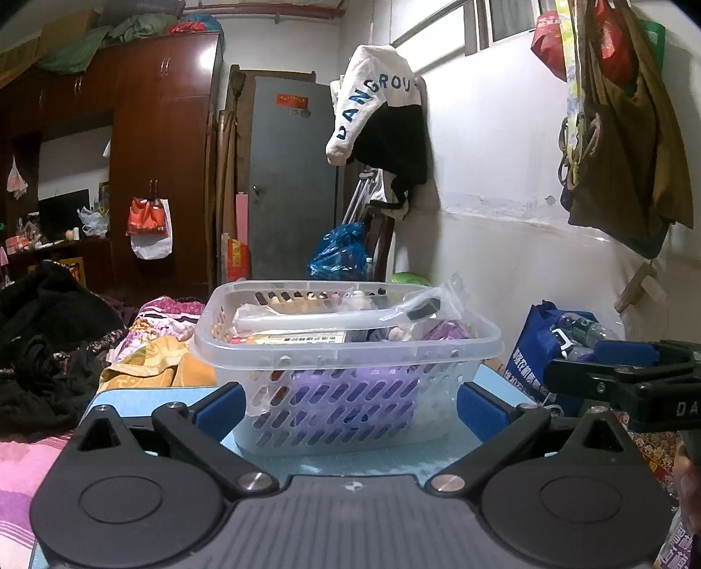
**Question:** Of the two, point (x=242, y=245) and point (x=412, y=142), which is closest to the camera? Answer in JSON.
**Answer:** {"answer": "point (x=412, y=142)"}

**Question:** Can you tell how far point (x=216, y=323) is from the camera? Report lengths in m. Answer in JSON.
**Answer:** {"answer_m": 0.31}

**Question:** Please tell me the depth of point (x=154, y=251) as seen from the camera. Report lengths in m. Answer in JSON.
**Answer:** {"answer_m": 2.03}

**Question:** what is distance of point (x=304, y=106) to the camera
Report lengths in m. Answer in JSON.
**Answer:** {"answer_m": 2.34}

**Question:** how far away is point (x=366, y=321) from the camera in this shot
Report lengths in m. Answer in JSON.
**Answer:** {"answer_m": 0.33}

**Question:** Where along the depth axis is point (x=314, y=164), counting from the camera? Report lengths in m. Answer in JSON.
**Answer:** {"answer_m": 2.57}

